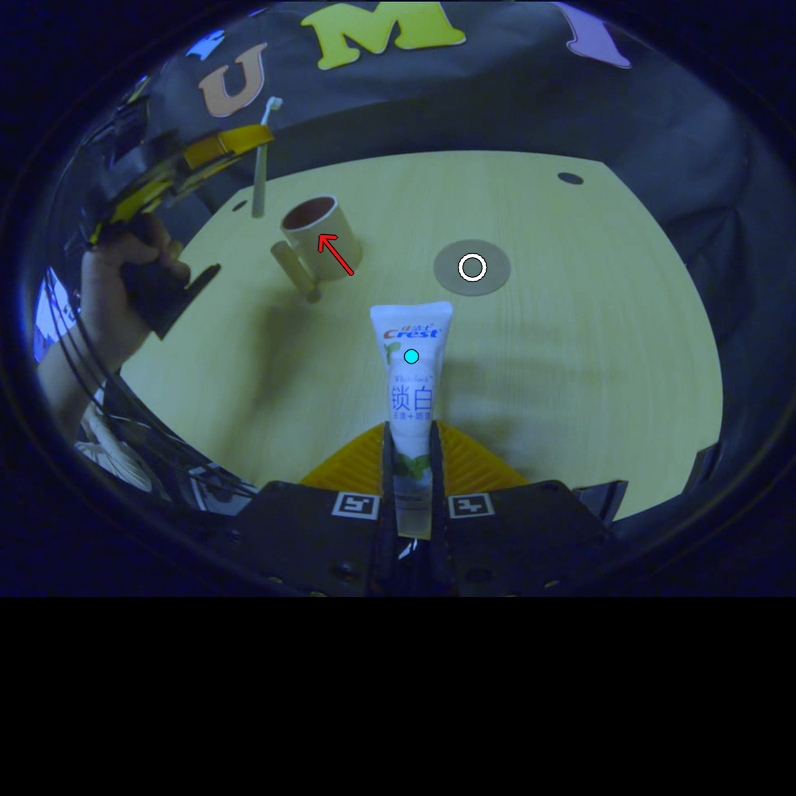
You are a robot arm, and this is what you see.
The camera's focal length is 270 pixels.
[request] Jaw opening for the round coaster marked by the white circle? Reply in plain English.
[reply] It measures about 0.091 metres.
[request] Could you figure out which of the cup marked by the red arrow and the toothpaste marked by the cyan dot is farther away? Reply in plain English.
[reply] The cup lies farther out.
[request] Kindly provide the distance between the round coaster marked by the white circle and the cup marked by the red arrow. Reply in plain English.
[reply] Just about 0.174 metres.
